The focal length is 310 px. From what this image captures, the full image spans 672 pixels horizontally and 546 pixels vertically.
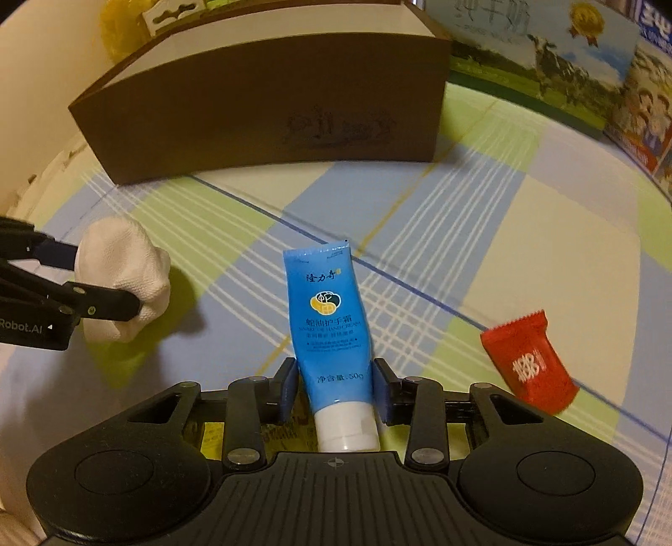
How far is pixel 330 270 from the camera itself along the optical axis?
18.3 centimetres

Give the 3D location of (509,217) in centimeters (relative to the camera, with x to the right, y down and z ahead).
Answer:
(13.9, -5.9, 21.9)

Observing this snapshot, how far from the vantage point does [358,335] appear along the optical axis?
145mm

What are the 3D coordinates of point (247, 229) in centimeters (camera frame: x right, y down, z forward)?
(-6.7, -4.6, 22.8)

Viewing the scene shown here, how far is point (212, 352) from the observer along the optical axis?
18.0cm

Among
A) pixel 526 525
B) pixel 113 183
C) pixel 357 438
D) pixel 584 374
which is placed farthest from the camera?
pixel 113 183

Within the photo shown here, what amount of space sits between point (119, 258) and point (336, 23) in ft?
1.302

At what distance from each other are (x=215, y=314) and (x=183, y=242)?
7.7cm

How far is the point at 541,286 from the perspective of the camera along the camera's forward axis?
0.187 m

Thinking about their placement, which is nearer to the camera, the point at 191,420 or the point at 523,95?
the point at 191,420

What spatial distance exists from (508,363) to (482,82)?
37.4 cm

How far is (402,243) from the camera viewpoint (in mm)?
212

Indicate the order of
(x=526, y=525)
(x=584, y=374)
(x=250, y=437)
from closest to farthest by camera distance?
(x=526, y=525) < (x=250, y=437) < (x=584, y=374)

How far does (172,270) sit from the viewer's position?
215 millimetres

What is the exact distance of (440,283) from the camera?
194mm

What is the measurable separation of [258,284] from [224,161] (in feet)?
0.458

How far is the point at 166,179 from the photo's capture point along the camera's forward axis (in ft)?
0.898

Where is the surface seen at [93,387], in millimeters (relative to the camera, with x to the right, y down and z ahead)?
(-175, 69, 168)

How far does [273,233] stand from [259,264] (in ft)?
0.093

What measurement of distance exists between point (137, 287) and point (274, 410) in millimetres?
121

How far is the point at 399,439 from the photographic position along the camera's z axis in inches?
5.62

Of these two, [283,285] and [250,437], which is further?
[283,285]

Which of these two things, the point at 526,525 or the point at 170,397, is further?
the point at 170,397
